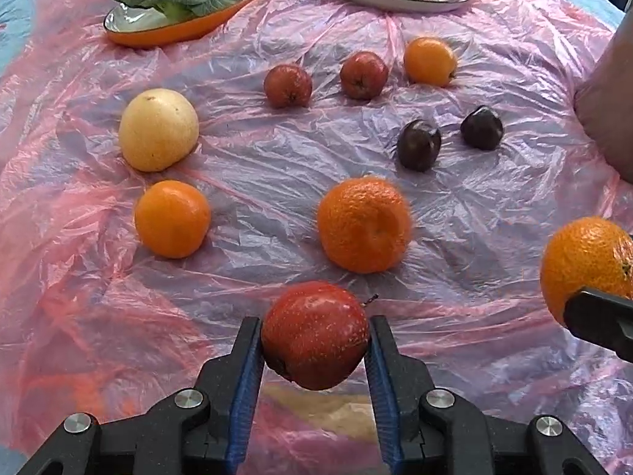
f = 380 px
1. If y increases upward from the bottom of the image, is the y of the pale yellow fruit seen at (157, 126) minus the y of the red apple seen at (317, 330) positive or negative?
Positive.
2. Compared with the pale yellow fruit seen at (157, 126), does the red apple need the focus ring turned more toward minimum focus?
Yes.
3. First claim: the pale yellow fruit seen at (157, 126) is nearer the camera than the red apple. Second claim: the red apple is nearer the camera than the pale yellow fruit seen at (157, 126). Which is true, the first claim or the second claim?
The second claim.
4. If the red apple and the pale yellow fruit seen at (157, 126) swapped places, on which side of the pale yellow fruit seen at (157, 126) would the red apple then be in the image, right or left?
Left.
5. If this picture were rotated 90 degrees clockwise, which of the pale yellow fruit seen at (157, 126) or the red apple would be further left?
The red apple.
